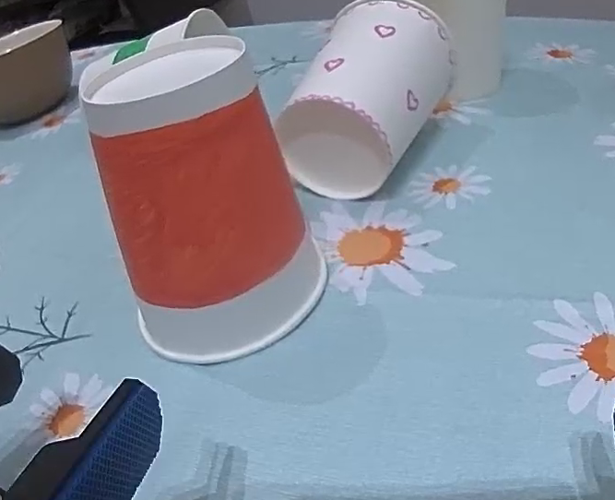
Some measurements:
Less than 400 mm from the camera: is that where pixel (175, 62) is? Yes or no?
Yes
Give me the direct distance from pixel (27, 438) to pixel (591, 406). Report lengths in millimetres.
185 mm
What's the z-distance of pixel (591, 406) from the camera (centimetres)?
14.7 cm
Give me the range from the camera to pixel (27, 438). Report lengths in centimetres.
17.4 cm
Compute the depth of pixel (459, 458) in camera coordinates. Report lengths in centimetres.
14.5 cm
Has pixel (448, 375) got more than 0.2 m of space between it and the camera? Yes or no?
No
